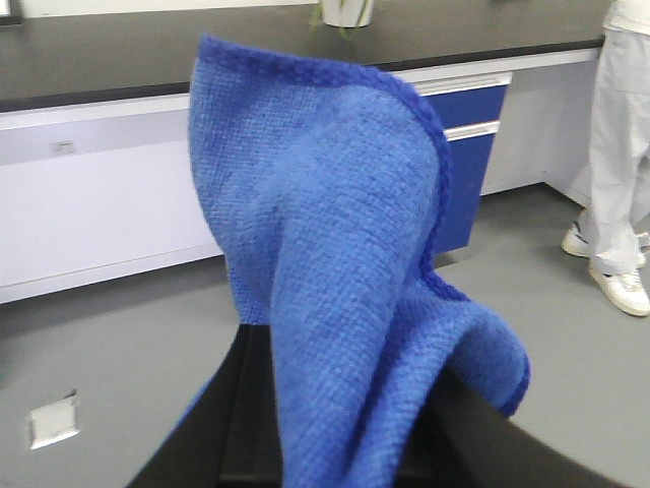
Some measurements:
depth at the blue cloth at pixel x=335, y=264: 0.09 meters
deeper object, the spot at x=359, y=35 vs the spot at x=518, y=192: the spot at x=518, y=192
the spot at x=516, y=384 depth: 0.11 meters
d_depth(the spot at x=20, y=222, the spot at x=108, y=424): 0.22 meters
